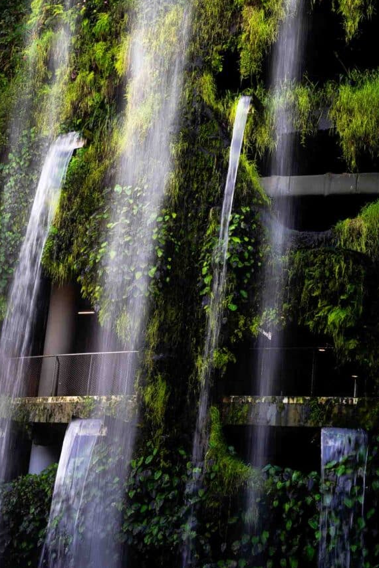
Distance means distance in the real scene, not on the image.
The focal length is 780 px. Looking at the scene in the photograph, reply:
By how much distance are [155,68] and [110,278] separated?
13.0ft

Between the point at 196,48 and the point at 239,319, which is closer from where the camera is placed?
the point at 239,319

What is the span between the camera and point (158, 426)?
10911 mm

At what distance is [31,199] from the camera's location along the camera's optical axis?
1388 cm

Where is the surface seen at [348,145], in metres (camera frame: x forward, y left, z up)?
(12.32, -2.52, 2.20)

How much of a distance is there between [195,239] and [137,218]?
1.03 metres

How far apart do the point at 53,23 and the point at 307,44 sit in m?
5.11

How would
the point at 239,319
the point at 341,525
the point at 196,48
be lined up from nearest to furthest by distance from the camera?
the point at 341,525, the point at 239,319, the point at 196,48

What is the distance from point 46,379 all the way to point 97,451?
323 cm

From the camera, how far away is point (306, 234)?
1193 cm

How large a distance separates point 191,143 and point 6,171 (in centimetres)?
386

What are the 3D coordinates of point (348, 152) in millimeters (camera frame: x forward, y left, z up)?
(12332, -2534, 2095)

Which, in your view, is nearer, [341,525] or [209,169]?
[341,525]

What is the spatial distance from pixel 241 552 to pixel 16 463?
16.7 ft

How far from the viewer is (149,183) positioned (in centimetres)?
1244

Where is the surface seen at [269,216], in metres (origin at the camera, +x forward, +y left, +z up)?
(11.92, -1.23, 1.03)

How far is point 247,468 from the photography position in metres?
10.1

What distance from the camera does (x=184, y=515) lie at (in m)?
10.1

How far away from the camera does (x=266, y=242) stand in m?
11.6

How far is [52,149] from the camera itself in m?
14.1

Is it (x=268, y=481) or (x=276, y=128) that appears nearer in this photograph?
(x=268, y=481)

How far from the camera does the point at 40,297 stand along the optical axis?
555 inches

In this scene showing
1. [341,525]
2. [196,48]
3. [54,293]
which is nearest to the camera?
[341,525]
